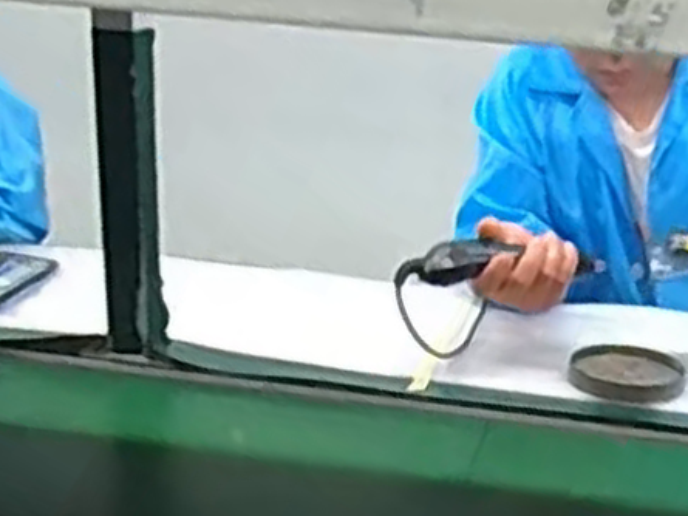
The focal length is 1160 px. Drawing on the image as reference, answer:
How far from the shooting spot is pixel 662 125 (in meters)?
1.316

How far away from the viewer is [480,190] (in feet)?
4.555

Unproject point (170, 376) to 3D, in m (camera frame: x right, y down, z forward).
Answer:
(-0.167, 0.116, 1.152)

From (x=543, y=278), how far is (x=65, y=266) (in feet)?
1.856

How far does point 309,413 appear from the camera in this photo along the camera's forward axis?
1.103 meters

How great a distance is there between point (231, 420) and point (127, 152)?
260 millimetres

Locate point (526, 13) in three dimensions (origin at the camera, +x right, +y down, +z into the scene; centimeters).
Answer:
(5.1, -6.7, 32.1)

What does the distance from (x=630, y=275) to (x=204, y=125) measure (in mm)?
1054

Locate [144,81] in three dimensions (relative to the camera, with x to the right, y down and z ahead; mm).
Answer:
(-173, -155, 1062)

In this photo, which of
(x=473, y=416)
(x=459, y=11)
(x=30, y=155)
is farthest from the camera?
(x=30, y=155)

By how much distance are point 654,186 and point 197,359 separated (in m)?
0.566

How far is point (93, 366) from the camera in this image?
1.137m

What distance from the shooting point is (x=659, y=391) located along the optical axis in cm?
108.5

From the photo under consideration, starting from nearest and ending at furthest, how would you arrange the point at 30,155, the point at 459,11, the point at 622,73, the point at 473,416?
the point at 459,11 → the point at 473,416 → the point at 622,73 → the point at 30,155

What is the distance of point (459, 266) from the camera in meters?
1.074

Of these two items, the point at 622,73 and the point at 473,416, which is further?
the point at 622,73

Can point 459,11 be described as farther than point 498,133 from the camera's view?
No

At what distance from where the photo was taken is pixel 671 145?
1.317 metres

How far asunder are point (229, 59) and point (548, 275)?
116.8 centimetres

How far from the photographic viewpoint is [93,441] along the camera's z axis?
1.064 meters

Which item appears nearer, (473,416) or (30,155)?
(473,416)

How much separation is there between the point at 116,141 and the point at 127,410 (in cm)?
24.7

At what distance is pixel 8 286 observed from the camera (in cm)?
130.4
